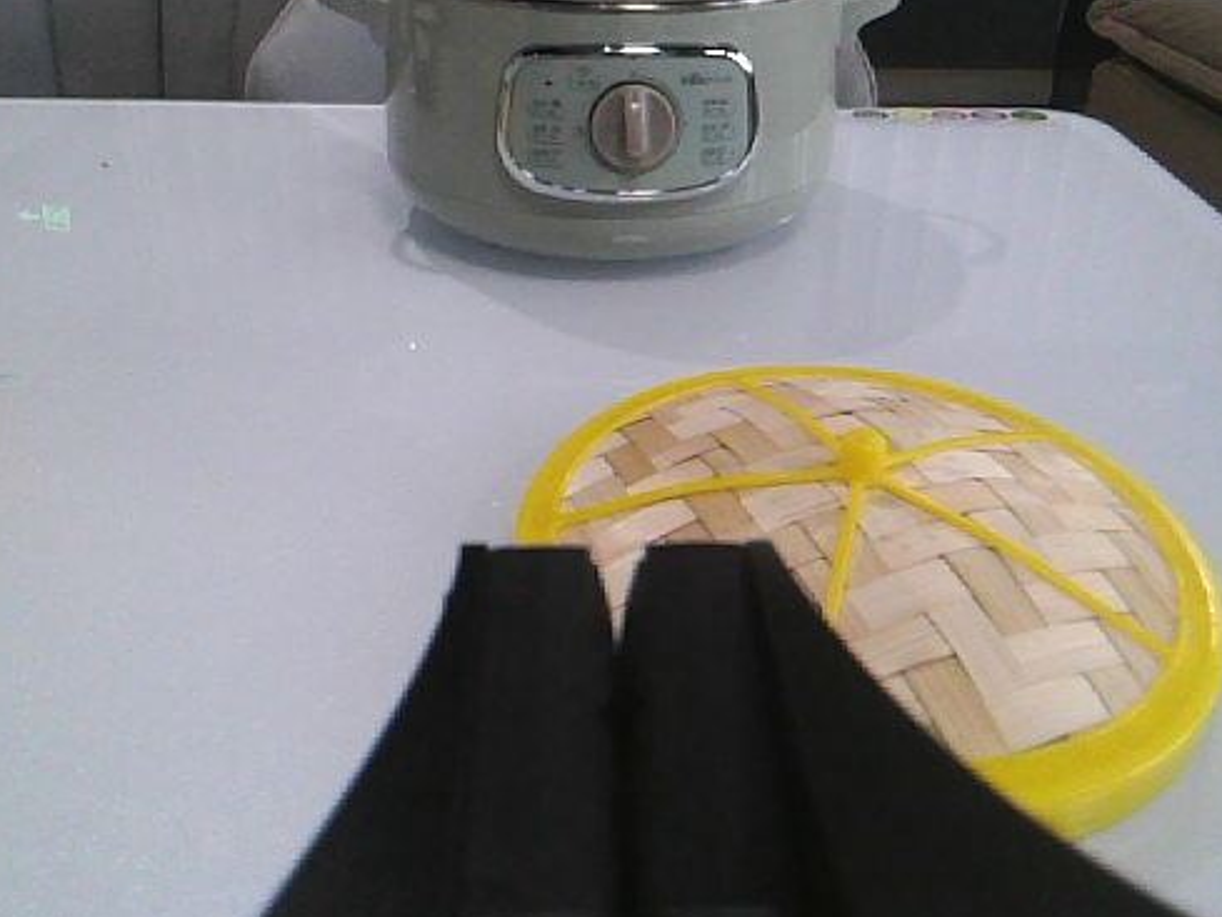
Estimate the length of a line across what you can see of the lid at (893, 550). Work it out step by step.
Real size ~ 21.7 cm
Edges: (604, 412), (1217, 705)
Apparent size = sqrt((1217 - 604)**2 + (705 - 412)**2) = 679 px
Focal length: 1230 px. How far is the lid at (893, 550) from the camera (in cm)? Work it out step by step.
Depth = focal length * real size / apparent size = 1230 * 21.7 / 679 = 39.3 cm
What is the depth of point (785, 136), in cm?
60.4
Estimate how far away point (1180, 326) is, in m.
0.58
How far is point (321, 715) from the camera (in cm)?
34.7
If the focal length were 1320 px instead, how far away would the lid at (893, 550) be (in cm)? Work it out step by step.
Depth = focal length * real size / apparent size = 1320 * 21.7 / 679 = 42.2 cm
